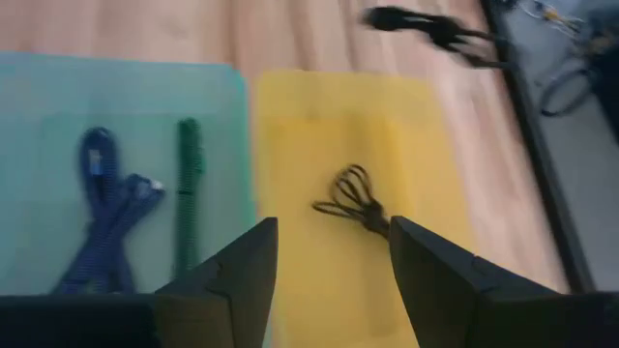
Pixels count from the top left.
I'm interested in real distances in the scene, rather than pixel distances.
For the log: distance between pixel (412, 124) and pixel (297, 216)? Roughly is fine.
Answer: 19 cm.
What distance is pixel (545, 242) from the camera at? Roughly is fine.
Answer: 40 cm.
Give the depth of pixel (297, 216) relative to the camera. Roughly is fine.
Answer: 31 cm.
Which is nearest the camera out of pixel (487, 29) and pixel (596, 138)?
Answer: Pixel (487, 29).
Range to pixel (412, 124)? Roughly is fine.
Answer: 39 cm.
